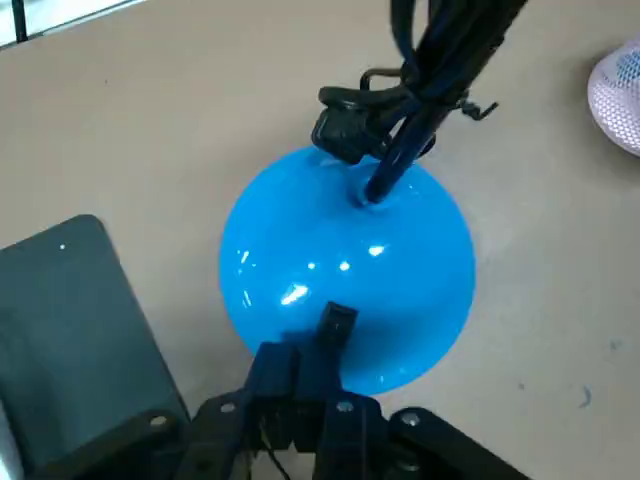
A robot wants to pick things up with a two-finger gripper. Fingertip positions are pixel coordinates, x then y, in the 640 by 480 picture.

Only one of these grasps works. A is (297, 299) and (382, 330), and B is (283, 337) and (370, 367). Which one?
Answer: A

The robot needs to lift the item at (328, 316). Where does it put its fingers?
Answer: [[297, 312], [376, 331]]

